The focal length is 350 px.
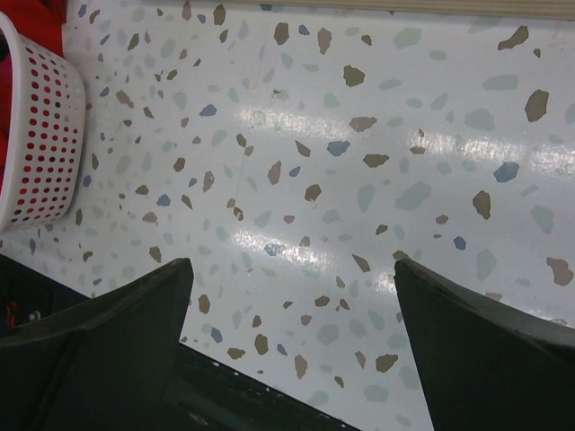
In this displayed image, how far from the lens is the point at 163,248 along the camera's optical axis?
1.201 feet

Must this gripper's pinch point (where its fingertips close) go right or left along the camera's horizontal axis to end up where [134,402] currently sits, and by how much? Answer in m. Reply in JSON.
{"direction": "left", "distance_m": 0.042}

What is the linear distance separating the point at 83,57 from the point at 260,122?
0.842 feet

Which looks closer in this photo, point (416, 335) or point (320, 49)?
point (416, 335)

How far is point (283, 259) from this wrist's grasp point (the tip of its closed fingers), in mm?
161

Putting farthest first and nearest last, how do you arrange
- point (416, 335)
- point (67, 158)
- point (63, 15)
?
point (63, 15), point (67, 158), point (416, 335)

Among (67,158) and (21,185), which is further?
(67,158)

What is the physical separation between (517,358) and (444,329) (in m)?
0.03

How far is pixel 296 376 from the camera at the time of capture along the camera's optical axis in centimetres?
30.8

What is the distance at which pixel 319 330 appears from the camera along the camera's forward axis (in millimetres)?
298

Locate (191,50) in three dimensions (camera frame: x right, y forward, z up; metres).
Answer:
(-0.100, 0.342, 0.166)

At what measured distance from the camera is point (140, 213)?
378 mm

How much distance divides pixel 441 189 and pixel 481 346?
0.19 metres

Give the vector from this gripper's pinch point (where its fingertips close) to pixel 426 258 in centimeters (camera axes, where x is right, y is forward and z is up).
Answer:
(9.9, 11.1, -1.0)

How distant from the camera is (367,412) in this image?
283mm

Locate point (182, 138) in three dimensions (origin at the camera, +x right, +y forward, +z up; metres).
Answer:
(-0.111, 0.350, 0.082)

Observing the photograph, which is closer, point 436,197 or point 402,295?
point 402,295

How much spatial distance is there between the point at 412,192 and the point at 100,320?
0.23 metres

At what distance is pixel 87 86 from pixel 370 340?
1.346ft

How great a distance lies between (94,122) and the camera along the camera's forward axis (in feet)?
1.32

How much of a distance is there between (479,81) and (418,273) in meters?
0.19

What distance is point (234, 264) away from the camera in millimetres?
330

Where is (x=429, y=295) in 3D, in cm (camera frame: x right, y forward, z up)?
(4.2, 10.8, -2.3)

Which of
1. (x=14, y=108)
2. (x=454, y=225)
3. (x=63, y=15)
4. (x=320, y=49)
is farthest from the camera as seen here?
(x=63, y=15)

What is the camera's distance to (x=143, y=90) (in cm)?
36.9

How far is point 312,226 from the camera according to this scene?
297 millimetres

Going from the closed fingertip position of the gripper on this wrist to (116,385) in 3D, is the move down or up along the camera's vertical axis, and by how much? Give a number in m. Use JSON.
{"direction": "down", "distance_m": 0.023}
